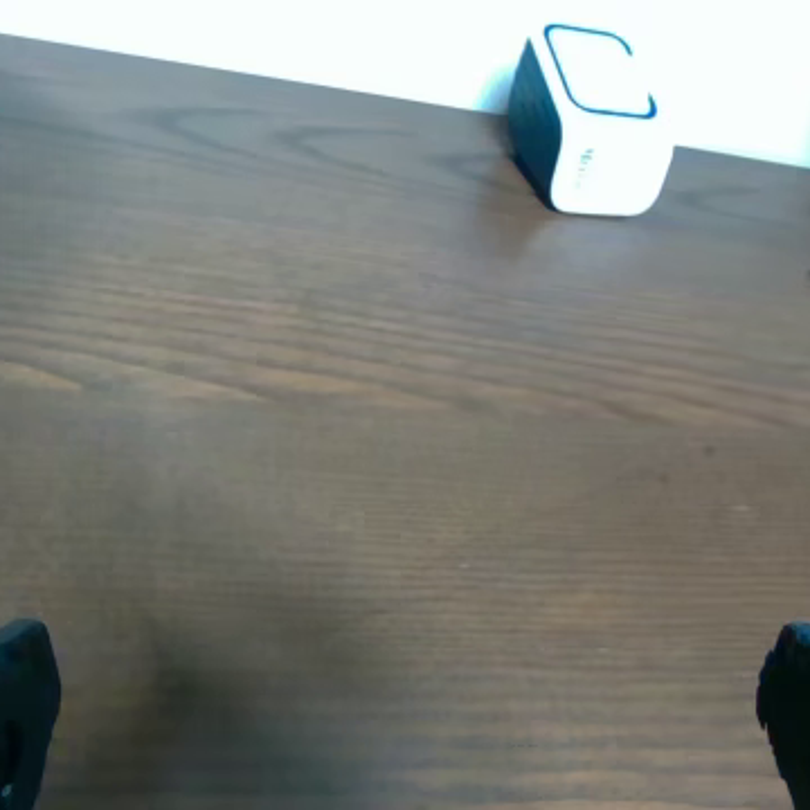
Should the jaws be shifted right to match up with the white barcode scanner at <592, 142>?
Yep.
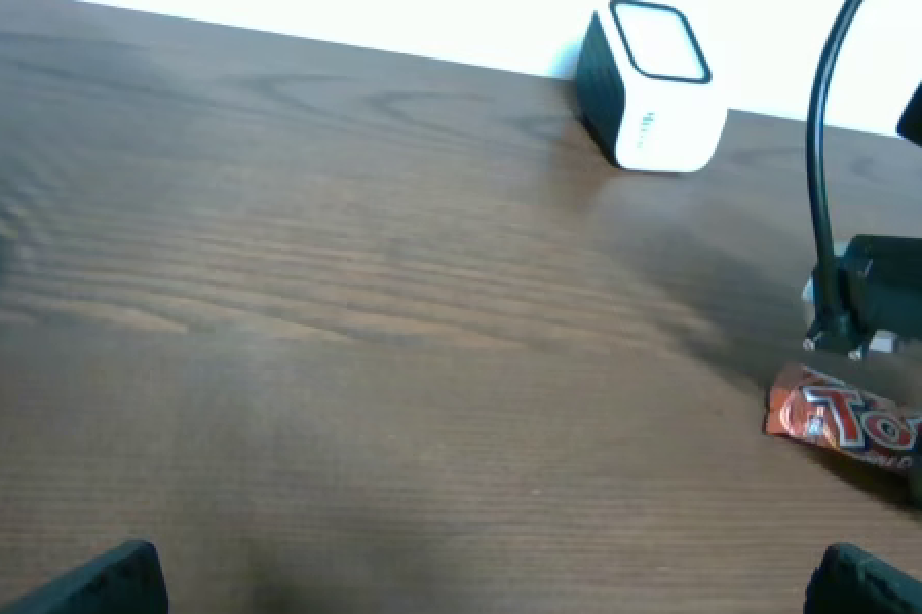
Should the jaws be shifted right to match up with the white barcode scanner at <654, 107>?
Yep.
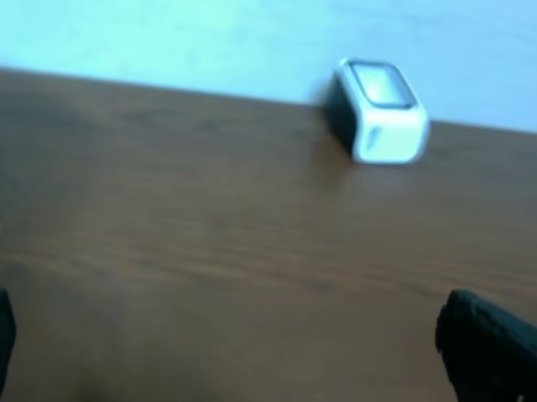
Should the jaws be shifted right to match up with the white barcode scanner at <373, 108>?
Yep.
